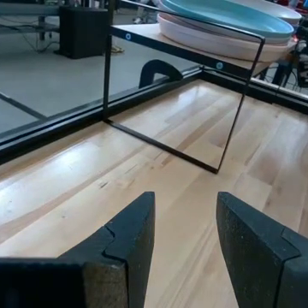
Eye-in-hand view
- Tell me how far into the scene the teal plate located at x=232, y=13 sits, measured from the camera. Answer in cm. Return JSON.
- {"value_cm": 42.8}
- How much distance separates the camera from the spot at pixel x=98, y=127, in cm? Return JSON.
- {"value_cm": 43.4}
- How big is the depth gap between the spot at pixel x=97, y=75 and the spot at pixel x=201, y=225, in cm? Return JSON.
- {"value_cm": 301.6}
- How much further from the camera does the spot at pixel x=68, y=45 appear to be than the spot at pixel x=172, y=122, in cm? Return JSON.
- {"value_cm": 316.2}
